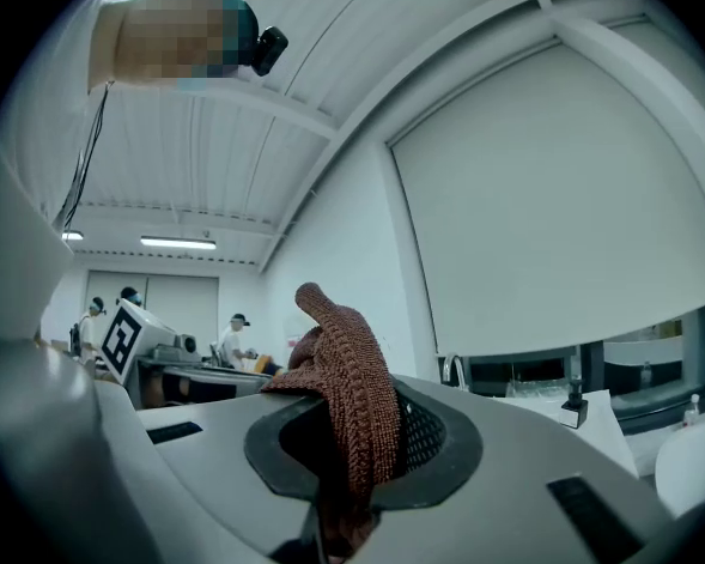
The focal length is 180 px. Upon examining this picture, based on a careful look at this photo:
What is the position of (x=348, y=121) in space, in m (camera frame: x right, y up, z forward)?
(-0.048, 1.266, 1.163)

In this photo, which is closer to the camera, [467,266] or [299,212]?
[467,266]

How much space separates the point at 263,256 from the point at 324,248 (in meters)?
2.370

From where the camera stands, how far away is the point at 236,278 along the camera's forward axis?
3.630m

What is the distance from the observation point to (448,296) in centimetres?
86.4

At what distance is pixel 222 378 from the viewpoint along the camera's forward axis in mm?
128

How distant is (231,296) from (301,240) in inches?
98.97

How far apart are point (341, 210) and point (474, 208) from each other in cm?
101.3

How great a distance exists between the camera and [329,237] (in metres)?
1.578

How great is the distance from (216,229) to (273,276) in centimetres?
120.3

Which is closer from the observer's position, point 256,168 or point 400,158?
point 400,158

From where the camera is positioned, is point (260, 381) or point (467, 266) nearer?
point (260, 381)

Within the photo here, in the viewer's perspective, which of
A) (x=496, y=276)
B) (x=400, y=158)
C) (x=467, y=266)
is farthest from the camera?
(x=400, y=158)

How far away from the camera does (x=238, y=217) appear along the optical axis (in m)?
2.387

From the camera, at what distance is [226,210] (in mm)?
2195

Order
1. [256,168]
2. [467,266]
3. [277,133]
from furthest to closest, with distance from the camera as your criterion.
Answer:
1. [256,168]
2. [277,133]
3. [467,266]

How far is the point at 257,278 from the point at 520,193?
4.363 metres

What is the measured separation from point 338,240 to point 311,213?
713mm

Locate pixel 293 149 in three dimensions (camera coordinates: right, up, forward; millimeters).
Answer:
(-597, 1316, 1540)

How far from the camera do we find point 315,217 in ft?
6.111

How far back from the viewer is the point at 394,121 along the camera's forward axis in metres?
1.081

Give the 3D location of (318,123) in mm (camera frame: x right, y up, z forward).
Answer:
(-285, 1257, 1176)

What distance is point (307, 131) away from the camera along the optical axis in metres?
1.368
